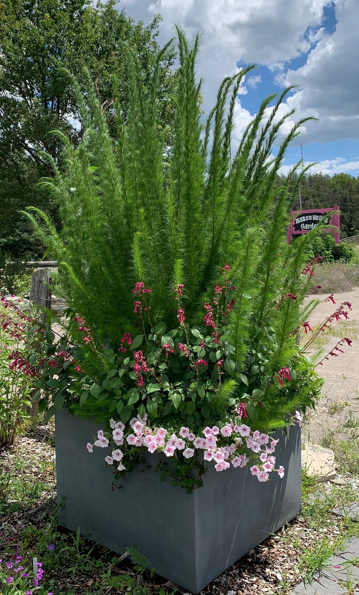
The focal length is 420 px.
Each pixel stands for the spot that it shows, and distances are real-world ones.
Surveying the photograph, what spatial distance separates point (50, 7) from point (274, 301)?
1688cm

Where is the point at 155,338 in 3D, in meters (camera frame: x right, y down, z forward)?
(-0.10, 0.18, 1.82)

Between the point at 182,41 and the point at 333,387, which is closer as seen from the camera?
the point at 182,41

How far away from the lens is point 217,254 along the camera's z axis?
2023 mm

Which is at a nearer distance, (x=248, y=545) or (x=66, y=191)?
(x=248, y=545)

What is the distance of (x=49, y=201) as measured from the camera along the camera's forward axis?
49.5 feet

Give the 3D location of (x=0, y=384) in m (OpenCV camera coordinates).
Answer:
(-1.30, 0.63, 3.05)

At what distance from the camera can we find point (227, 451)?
171cm

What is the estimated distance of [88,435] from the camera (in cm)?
209

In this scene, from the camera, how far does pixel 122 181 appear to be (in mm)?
1978

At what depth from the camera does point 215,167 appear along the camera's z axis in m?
1.94

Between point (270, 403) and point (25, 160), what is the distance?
51.7ft

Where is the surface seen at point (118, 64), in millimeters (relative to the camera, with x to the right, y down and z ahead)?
(-2124, -8113, 14609)

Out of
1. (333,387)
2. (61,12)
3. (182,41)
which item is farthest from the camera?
(61,12)

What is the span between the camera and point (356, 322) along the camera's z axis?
8.24 metres

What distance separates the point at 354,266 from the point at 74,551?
1623cm

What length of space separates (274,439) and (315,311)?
8.70 m

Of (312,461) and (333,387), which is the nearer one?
(312,461)

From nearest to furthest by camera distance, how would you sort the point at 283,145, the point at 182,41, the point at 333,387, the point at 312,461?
the point at 182,41, the point at 283,145, the point at 312,461, the point at 333,387

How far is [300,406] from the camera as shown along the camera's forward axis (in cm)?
221

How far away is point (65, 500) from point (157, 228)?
60.7 inches

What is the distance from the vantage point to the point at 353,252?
17.9 metres

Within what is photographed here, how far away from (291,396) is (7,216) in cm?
1515
